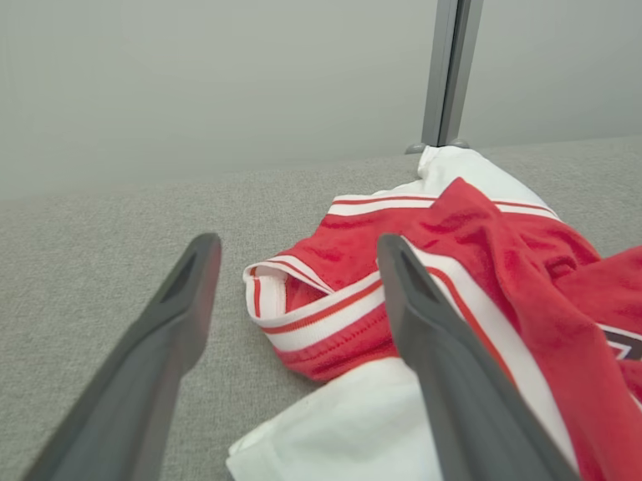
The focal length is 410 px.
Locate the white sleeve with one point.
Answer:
(345, 446)

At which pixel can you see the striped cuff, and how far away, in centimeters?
(313, 313), 18.0 centimeters

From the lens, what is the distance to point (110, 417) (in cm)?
6.3

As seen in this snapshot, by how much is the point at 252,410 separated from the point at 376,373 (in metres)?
0.062

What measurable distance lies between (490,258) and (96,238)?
26.1 centimetres

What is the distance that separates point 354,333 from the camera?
172 mm

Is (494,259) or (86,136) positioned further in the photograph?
(86,136)

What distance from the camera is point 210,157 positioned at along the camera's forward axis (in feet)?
2.124

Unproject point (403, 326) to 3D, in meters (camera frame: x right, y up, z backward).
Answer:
(0.017, -0.017, -0.083)

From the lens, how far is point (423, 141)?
2.204 feet

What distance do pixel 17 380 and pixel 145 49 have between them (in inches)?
19.19

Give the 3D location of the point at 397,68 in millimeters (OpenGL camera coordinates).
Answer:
(114, 254, -594)

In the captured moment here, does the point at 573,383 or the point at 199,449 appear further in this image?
the point at 199,449

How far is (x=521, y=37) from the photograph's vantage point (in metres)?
0.586

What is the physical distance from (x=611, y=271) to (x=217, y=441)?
0.193 meters

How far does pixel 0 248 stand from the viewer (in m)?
0.289

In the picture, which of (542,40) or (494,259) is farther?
(542,40)

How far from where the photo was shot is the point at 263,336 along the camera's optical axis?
0.208m

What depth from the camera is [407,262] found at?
3.60 inches
